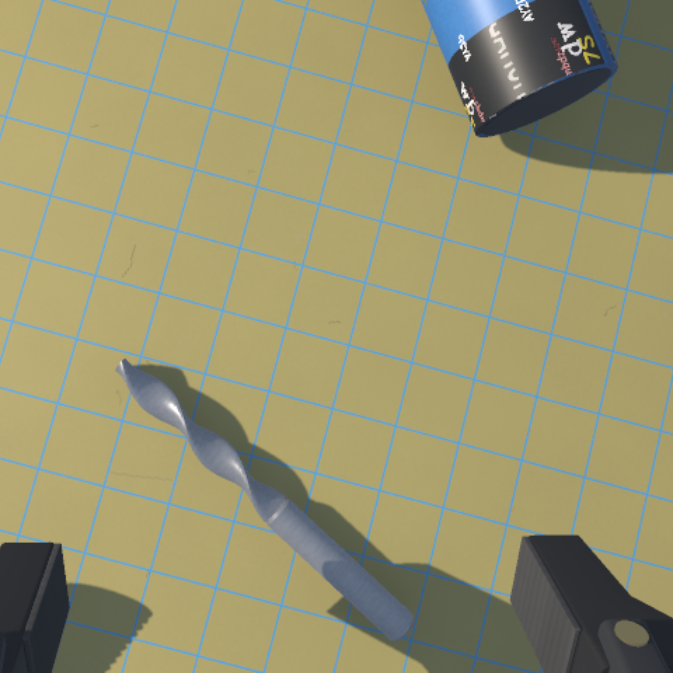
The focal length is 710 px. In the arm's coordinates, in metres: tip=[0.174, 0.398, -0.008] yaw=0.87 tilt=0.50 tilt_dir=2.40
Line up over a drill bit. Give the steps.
Drill bit: pixel (275, 509)
Going straight down, the gripper lands at: (278, 534)
Error right in the picture: about -0.001 m
Error up in the picture: about 0.006 m
Picture right, in the arm's axes = (cos(yaw), sin(yaw)) = (cos(0.87), sin(0.87)) = (0.645, 0.764)
Picture up, in the arm's axes = (-sin(yaw), cos(yaw)) = (-0.764, 0.645)
Move = error right * picture right + error up * picture up = -0.001 * (0.645, 0.764) + 0.006 * (-0.764, 0.645) = (-0.005, 0.003) m
Goal = tip + move = (0.174, 0.398) + (-0.005, 0.003) = (0.169, 0.401) m
Length of the move = sqrt((-0.005)^2 + 0.003^2) = 0.006 m
Lined up to begin with (within 0.02 m)? 0.006 < 0.02, so yes
